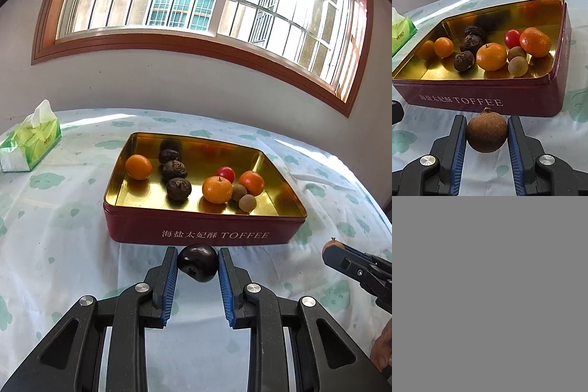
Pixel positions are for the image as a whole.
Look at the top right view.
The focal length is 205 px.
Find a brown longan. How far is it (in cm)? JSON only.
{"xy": [487, 133], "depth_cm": 10.4}
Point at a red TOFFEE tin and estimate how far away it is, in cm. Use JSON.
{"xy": [488, 101], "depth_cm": 20.4}
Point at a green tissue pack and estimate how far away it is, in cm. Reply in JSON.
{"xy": [392, 40], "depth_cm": 48.1}
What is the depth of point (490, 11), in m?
0.340
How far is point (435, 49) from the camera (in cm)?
35.1
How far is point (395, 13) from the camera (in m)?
0.496
